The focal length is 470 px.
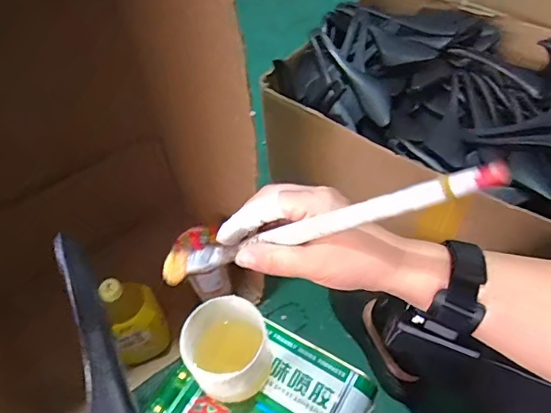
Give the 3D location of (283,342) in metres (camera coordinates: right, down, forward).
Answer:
(0.010, 0.174, 0.596)

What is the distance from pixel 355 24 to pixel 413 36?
11.0cm

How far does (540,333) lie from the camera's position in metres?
0.315

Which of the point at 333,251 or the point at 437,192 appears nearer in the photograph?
the point at 437,192

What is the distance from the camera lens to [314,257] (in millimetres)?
329

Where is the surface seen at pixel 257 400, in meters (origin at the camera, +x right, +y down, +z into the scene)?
(-0.021, 0.230, 0.553)

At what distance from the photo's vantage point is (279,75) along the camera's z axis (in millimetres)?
862

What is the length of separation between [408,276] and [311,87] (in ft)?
1.992

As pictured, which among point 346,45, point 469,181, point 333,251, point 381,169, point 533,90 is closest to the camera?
point 469,181

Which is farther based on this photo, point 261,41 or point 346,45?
point 261,41

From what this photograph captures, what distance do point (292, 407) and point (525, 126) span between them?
0.542m

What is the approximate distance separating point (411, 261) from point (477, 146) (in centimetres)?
48.2

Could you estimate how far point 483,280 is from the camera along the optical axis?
1.056ft

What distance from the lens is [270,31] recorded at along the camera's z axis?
1.648 metres

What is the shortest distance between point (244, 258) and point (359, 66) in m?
0.626

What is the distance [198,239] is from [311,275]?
46.0 centimetres

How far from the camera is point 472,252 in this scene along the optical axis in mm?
339

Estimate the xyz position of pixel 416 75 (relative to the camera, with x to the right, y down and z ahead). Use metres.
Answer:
(0.252, -0.235, 0.835)

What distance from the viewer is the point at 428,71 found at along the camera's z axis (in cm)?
82.8

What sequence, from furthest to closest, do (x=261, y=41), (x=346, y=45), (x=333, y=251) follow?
(x=261, y=41) > (x=346, y=45) > (x=333, y=251)

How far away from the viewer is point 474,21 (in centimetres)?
88.2

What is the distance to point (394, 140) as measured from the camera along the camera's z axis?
794mm

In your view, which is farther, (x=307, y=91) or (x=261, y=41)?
(x=261, y=41)
